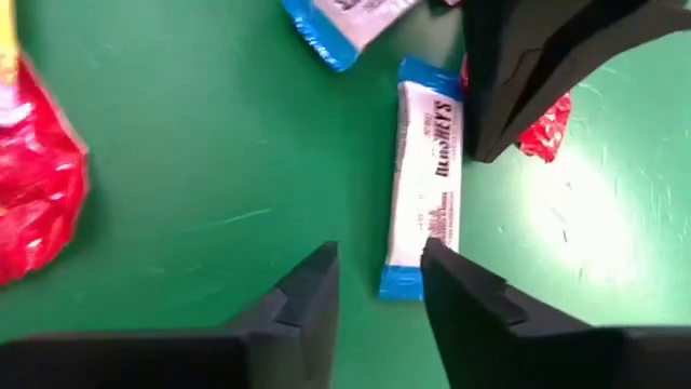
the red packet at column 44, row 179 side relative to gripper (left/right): Left
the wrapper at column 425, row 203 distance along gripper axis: 2.8 centimeters
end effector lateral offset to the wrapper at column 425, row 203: Right by 1.7 centimeters
